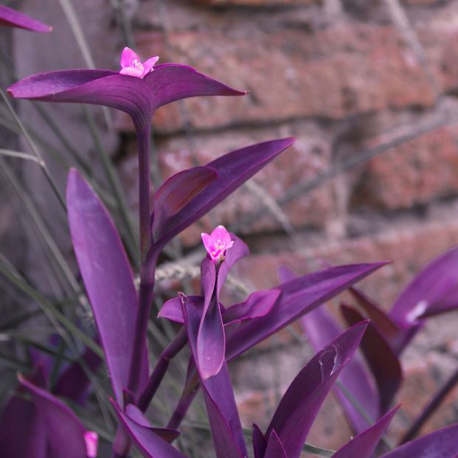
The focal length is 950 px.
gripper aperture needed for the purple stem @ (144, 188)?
0.6 cm.
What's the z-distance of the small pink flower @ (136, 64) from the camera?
49.4 cm.
